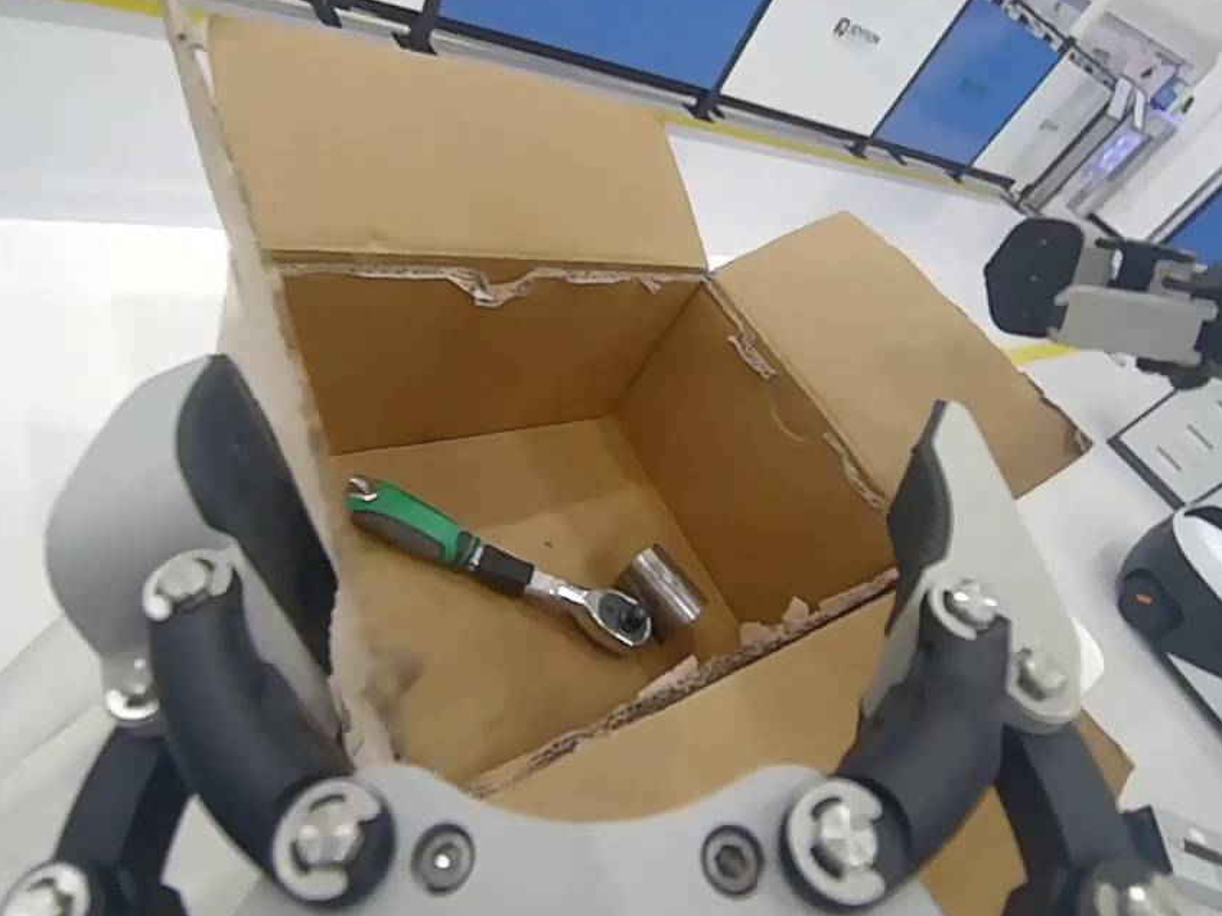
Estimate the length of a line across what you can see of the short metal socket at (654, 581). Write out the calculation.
Physical size ≈ 5.5 cm
Opposite edges: (634, 557), (692, 627)
Size in pixels = √((692 - 634)² + (627 - 557)²) = 91 px
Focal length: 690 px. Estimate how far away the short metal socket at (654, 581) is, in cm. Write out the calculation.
Depth = focal length · physical size / size in pixels = 690 · 5.5 / 91 = 41.7 cm
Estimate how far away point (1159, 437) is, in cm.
250.0
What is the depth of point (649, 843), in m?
0.060
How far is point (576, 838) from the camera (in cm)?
6.1
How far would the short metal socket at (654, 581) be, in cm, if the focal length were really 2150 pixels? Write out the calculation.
Depth = focal length · physical size / size in pixels = 2150 · 5.5 / 91 = 129.9 cm
